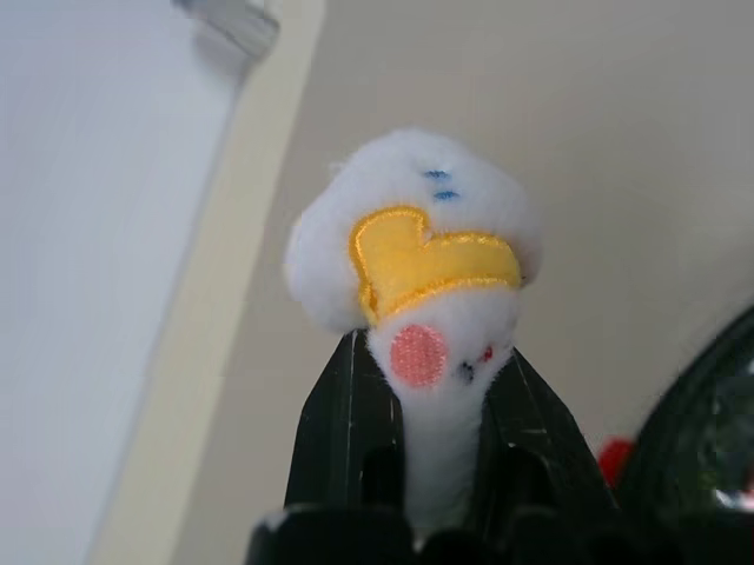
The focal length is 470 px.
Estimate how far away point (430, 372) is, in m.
0.063
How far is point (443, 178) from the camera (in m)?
0.078
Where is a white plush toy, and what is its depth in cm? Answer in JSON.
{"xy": [417, 250], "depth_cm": 7.0}
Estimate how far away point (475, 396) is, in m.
0.064
